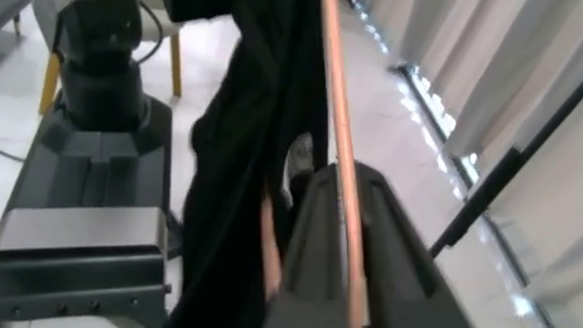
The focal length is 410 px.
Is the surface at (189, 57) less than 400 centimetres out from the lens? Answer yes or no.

yes

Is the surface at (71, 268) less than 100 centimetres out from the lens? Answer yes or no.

yes

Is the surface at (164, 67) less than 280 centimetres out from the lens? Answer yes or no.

yes

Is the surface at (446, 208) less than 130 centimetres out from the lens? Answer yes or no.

no

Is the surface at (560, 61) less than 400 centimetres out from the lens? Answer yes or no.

yes

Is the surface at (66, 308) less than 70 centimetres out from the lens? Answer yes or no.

yes

